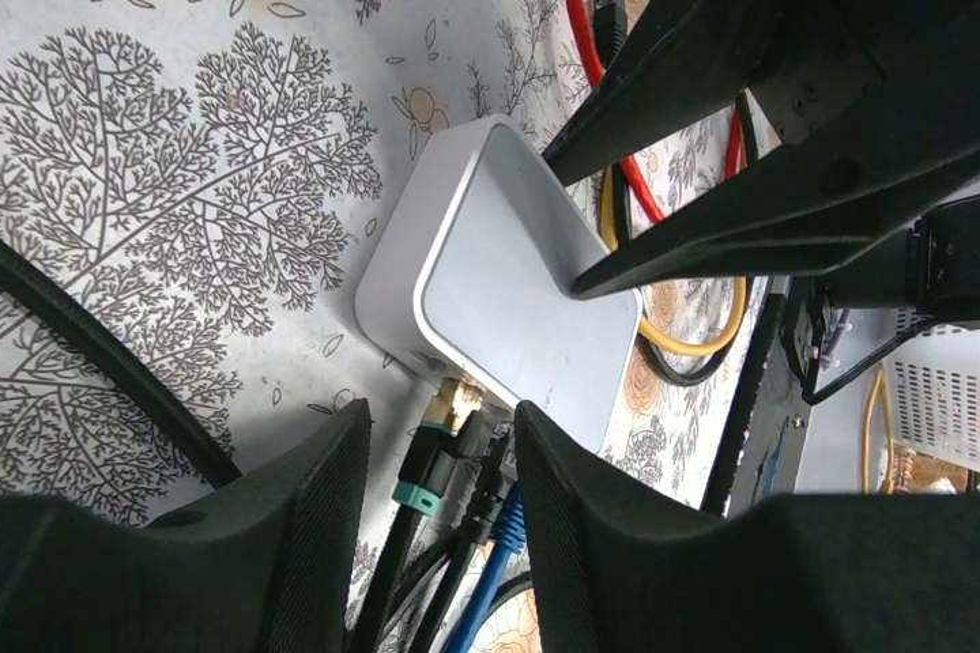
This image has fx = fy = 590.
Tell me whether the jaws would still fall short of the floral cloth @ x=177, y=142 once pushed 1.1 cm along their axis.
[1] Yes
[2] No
[1]
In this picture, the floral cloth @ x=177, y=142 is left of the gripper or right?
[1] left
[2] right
[1]
